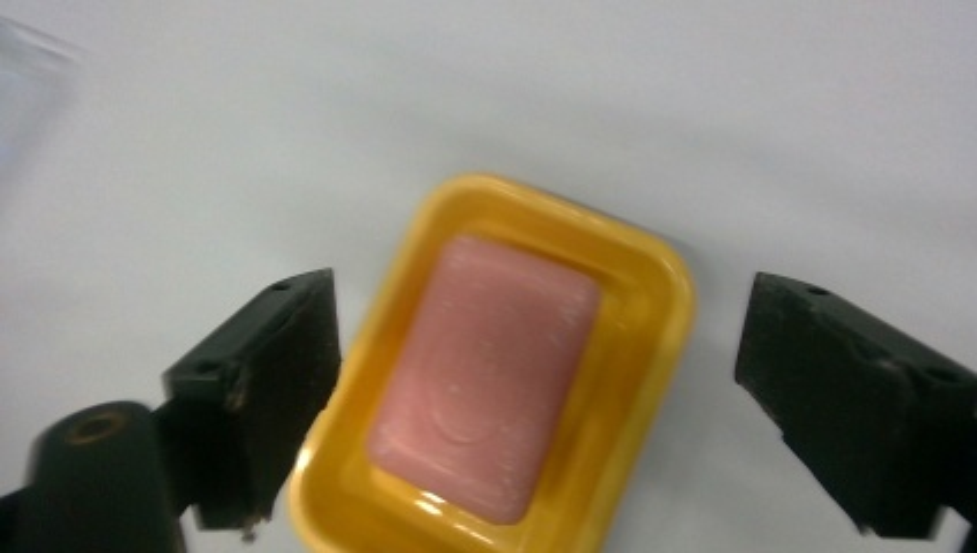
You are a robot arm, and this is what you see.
Operator: How much is the width of the pink soap bar (millimeters)? Format: JSON
Robot: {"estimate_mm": 49}
Operator: real length of the pink soap bar (millimeters)? Format: JSON
Robot: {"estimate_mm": 76}
Operator: Guess how far the pink soap bar is from the lens. (in millimeters) Format: JSON
Robot: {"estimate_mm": 150}
